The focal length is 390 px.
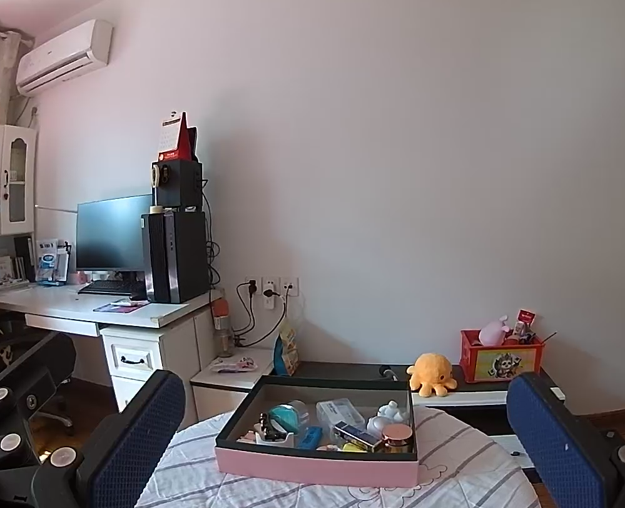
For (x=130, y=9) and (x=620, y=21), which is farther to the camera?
(x=130, y=9)

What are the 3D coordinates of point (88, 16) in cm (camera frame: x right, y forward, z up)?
(-156.5, 193.8, 162.0)

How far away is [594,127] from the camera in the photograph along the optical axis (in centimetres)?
140.0

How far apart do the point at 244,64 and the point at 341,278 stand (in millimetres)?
1144

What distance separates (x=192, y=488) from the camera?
1.446 feet

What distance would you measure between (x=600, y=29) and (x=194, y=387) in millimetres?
2616

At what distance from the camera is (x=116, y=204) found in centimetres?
174.2

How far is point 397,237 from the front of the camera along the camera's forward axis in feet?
5.369

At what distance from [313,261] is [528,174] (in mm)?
1048

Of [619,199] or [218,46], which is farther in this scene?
[218,46]

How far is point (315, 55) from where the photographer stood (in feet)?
5.428

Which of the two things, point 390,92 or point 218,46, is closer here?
point 390,92

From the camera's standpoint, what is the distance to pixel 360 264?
66.03 inches

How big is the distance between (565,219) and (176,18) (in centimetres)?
227.4

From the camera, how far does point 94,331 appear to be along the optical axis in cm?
134.9

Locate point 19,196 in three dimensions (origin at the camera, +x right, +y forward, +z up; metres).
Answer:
(-1.949, 1.986, 0.394)

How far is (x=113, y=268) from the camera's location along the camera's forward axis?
5.783ft

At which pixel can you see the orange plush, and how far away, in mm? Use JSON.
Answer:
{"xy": [432, 371], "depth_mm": 1350}
